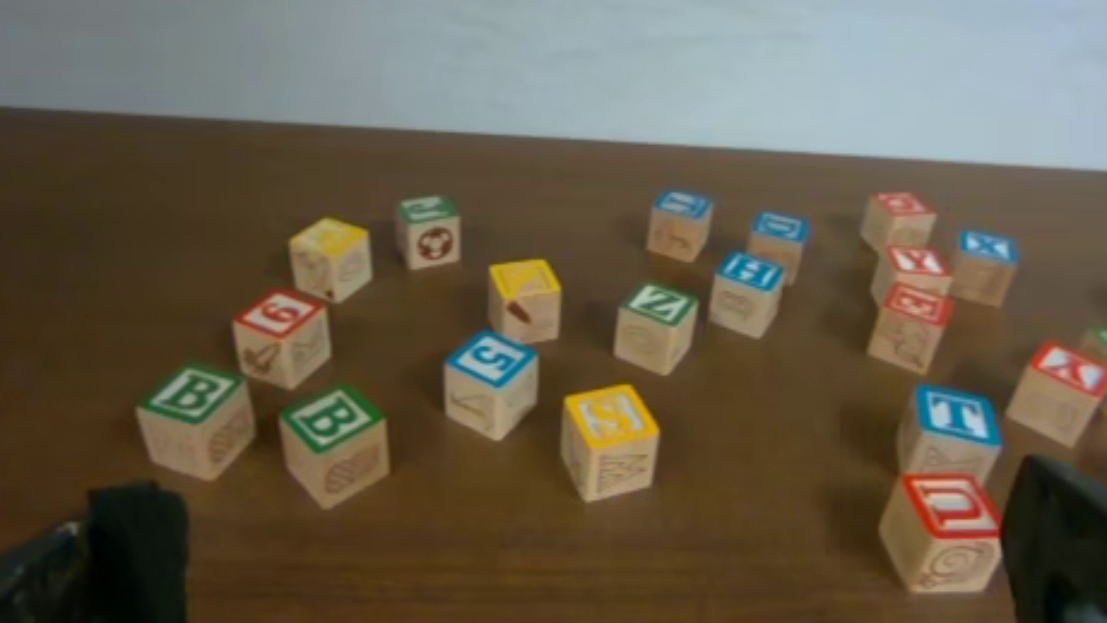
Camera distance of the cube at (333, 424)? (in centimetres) 29.8 centimetres
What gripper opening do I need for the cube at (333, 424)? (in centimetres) 4.2 centimetres
